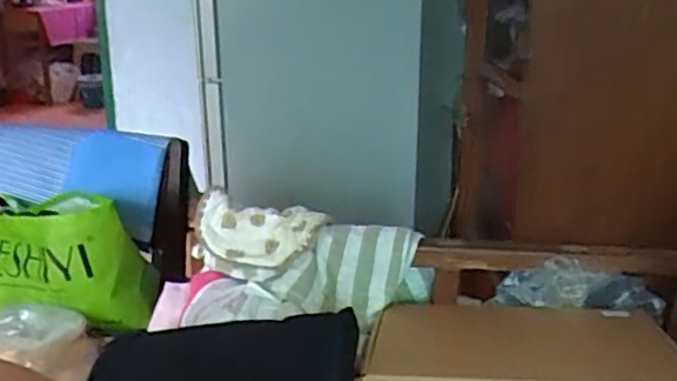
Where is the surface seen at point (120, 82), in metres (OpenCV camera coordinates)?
(-0.846, -0.417, 2.581)

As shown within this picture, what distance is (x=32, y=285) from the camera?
3.152ft

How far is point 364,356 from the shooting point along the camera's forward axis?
867 millimetres

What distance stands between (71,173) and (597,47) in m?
0.883

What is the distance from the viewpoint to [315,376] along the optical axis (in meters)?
0.722

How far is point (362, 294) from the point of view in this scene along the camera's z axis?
2.996 ft

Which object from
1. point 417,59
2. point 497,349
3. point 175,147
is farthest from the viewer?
point 417,59

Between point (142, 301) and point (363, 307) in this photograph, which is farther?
point (142, 301)

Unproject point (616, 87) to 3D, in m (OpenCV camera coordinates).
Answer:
(0.449, -0.166, 1.075)

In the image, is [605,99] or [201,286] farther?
[605,99]

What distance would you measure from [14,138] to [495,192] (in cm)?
96.5

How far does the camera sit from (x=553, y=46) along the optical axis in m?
1.058

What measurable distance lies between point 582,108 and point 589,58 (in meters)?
0.110

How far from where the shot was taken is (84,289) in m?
0.951

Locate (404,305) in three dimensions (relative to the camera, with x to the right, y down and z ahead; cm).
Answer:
(9.3, 16.1, 93.5)

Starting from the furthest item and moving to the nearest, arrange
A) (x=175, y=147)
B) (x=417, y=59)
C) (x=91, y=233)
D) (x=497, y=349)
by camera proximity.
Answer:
(x=417, y=59) > (x=175, y=147) > (x=91, y=233) > (x=497, y=349)

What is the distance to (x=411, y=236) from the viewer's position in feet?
2.983

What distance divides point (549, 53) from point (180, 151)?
609 millimetres

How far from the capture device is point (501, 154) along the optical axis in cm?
138.4

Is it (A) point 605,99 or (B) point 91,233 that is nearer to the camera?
(B) point 91,233

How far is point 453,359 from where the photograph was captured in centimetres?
84.8

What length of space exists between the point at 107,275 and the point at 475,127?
0.813 meters

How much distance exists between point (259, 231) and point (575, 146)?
627 millimetres
